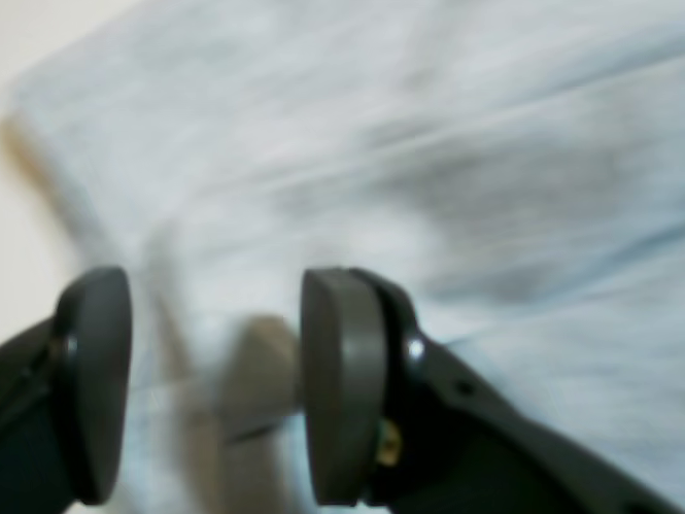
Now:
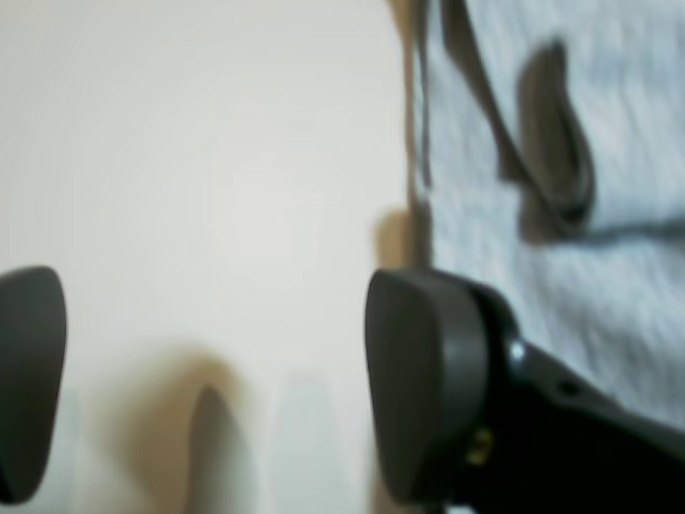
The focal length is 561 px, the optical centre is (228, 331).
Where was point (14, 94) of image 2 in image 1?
out of view
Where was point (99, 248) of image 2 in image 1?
out of view
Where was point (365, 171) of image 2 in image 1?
hidden
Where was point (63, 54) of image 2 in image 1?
out of view
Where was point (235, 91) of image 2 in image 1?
out of view
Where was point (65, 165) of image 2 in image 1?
out of view
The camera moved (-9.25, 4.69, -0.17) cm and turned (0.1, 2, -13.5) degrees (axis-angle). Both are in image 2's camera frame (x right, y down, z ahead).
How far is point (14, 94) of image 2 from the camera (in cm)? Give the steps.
Match in image 1: out of view, so can't triangulate
Estimated depth ≈ 20.3 cm
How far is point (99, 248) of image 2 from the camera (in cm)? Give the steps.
Match in image 1: out of view, so can't triangulate
Estimated depth ≈ 18.4 cm
